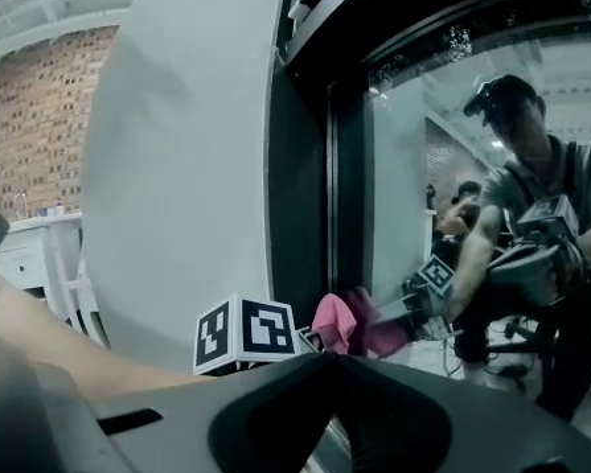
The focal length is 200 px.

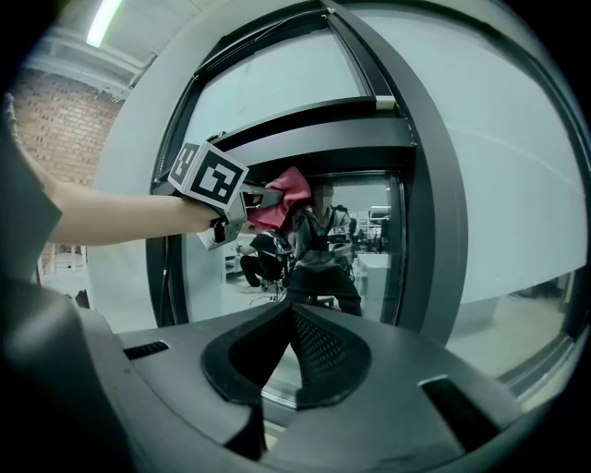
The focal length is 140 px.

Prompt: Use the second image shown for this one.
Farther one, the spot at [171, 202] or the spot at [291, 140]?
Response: For the spot at [171, 202] versus the spot at [291, 140], the deeper object is the spot at [291, 140].

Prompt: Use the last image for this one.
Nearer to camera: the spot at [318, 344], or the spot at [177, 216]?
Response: In the comparison between the spot at [318, 344] and the spot at [177, 216], the closer to the camera is the spot at [318, 344].

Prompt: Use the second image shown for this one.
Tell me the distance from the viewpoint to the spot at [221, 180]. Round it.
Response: The spot at [221, 180] appears at a camera distance of 0.15 m.

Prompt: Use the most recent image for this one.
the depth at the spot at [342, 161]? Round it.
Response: The spot at [342, 161] has a depth from the camera of 0.23 m.

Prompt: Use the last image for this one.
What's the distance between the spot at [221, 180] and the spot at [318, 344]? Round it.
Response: The Euclidean distance from the spot at [221, 180] to the spot at [318, 344] measures 0.19 m.

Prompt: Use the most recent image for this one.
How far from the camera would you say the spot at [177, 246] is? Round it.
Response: Along the camera's viewing axis, the spot at [177, 246] is 0.57 m out.

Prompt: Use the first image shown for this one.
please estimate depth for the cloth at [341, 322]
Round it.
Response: The distance from the camera to the cloth at [341, 322] is 0.27 m.

